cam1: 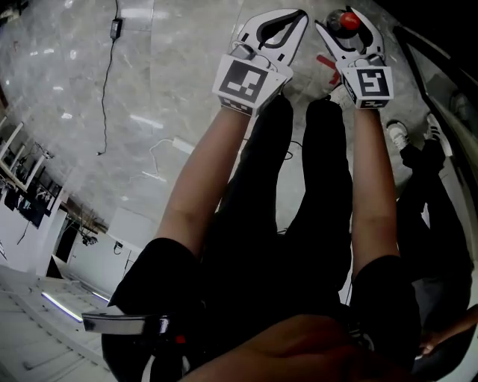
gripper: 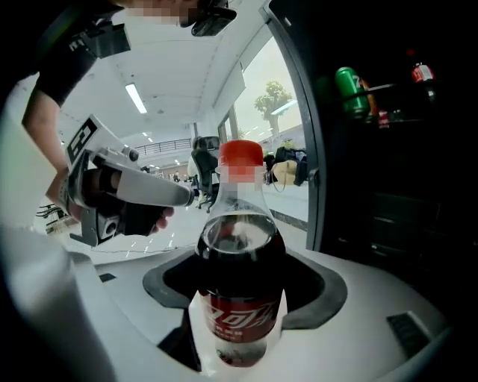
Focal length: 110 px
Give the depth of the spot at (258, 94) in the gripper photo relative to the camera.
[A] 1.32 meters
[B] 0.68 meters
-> A
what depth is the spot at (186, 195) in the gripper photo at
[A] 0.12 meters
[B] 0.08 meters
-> A
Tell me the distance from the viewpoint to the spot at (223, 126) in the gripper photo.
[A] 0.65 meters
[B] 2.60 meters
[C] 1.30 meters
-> B
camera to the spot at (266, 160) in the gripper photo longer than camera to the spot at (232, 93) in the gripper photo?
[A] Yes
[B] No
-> B
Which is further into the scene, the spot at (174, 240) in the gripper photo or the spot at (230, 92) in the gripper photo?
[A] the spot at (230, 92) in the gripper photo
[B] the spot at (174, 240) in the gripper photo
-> A
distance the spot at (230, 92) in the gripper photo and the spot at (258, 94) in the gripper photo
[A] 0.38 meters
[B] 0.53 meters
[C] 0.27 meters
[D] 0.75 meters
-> D
